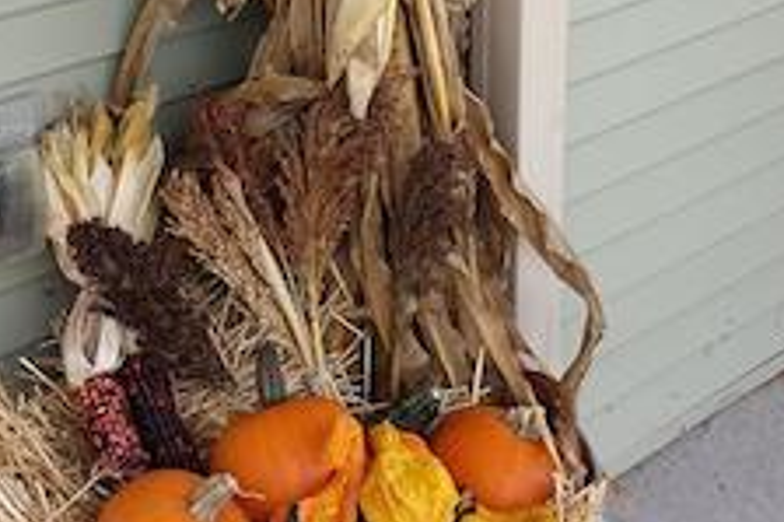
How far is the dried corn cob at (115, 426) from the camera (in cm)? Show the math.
Endpoints: (92, 377), (127, 478)
Actual span ≈ 11.2 cm
Span in the image = √((127 − 92)² + (478 − 377)²) = 107 px
Focal length ≈ 1720 px
Depth = focal length × actual span ÷ span in the image = 1720 × 11.2 ÷ 107 = 180.0 cm
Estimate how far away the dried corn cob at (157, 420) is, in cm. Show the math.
Endpoints: (135, 353), (182, 469)
Actual span ≈ 13.2 cm
Span in the image = √((182 − 135)² + (469 − 353)²) = 125 px
Depth = focal length × actual span ÷ span in the image = 1720 × 13.2 ÷ 125 = 181.6 cm
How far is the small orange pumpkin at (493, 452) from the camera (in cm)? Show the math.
Endpoints: (438, 458), (554, 458)
Actual span ≈ 12.2 cm
Span in the image = 554 − 438 = 116 px
Depth = focal length × actual span ÷ span in the image = 1720 × 12.2 ÷ 116 = 180.9 cm
